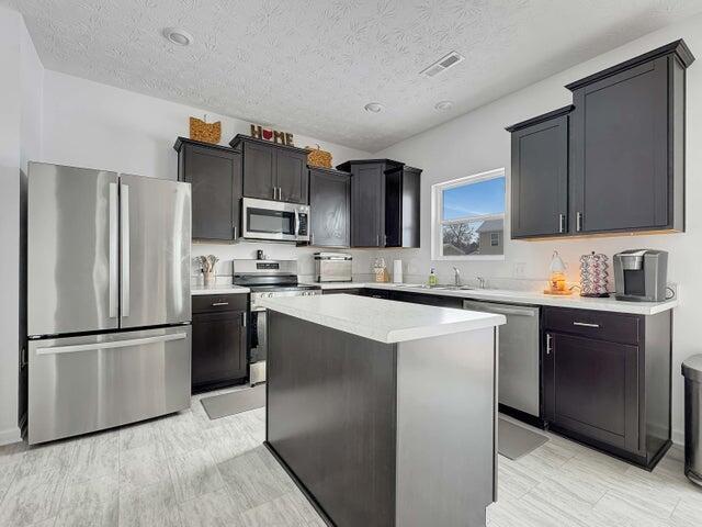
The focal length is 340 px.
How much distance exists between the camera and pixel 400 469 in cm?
122

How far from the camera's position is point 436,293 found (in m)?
3.19

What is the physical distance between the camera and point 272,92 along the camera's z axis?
3293 millimetres

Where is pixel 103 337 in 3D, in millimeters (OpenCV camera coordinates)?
(-1741, 521, 2395)

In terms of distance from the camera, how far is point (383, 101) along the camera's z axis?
3479mm

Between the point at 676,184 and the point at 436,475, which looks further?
the point at 676,184

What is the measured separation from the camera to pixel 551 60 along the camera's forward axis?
9.00ft

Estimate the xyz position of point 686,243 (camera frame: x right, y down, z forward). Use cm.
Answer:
(222, -13, 225)

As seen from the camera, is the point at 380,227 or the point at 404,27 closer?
the point at 404,27

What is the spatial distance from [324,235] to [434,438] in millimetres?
3221

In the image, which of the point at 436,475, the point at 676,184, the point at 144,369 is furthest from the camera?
the point at 144,369

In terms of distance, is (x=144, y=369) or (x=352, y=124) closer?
(x=144, y=369)

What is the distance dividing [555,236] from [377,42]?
203cm

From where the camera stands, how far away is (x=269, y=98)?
340 cm

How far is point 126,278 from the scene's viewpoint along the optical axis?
2.44 m

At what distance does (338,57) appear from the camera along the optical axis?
2725 millimetres

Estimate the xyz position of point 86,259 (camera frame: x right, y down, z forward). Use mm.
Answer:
(-1807, -26, 2320)

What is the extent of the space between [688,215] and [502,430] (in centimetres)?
191

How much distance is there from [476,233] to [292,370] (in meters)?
2.68

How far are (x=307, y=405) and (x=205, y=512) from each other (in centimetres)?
67

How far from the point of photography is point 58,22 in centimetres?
235

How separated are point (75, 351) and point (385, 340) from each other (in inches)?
90.9

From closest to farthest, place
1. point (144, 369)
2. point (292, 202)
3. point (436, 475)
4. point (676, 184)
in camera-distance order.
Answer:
point (436, 475), point (676, 184), point (144, 369), point (292, 202)
